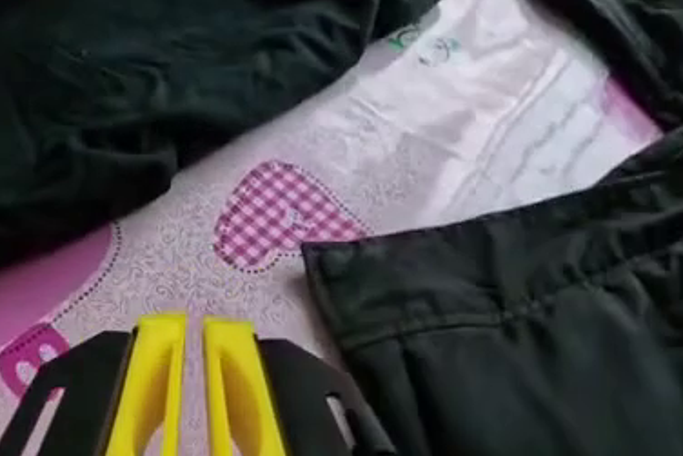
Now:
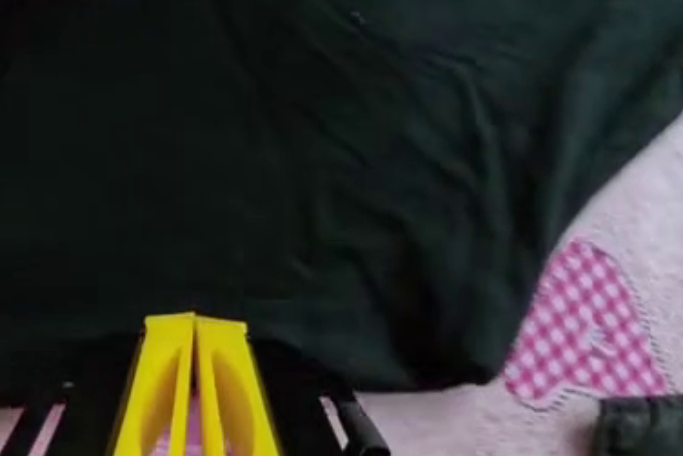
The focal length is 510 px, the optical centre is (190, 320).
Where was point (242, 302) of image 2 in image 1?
[10, 235]
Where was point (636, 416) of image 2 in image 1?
[340, 252]
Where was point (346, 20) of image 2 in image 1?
[86, 62]
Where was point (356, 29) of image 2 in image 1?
[93, 66]
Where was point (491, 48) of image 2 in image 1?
[187, 60]
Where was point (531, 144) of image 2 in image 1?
[217, 106]
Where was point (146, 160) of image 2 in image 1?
out of view
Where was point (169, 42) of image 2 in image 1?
out of view
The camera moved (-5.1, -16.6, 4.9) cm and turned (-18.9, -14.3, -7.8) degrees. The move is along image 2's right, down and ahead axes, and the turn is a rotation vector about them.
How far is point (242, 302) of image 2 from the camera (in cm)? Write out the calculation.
Same point in image 1: (10, 235)
Lens distortion: too large to triangulate
Estimated depth ≈ 26.2 cm
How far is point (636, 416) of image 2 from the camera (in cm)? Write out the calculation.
Same point in image 1: (340, 252)
Lens distortion: too large to triangulate
Estimated depth ≈ 19.9 cm
